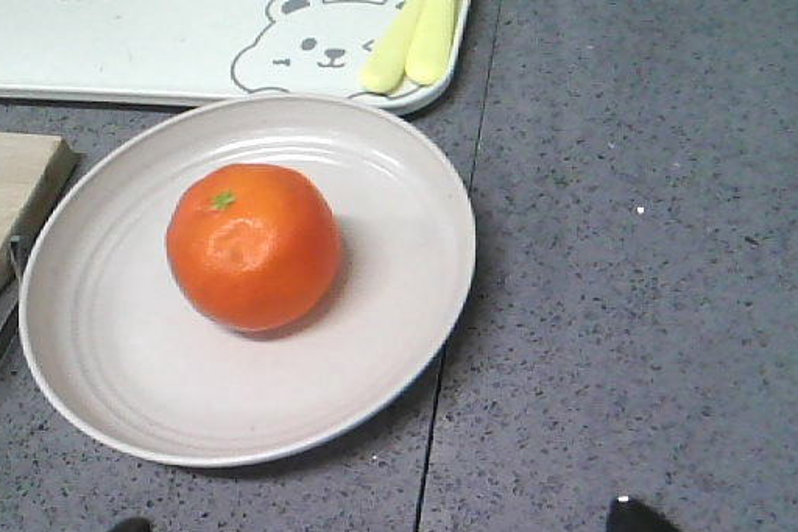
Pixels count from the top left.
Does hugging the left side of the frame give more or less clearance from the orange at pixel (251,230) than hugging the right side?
less
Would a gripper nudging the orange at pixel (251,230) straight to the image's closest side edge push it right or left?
left
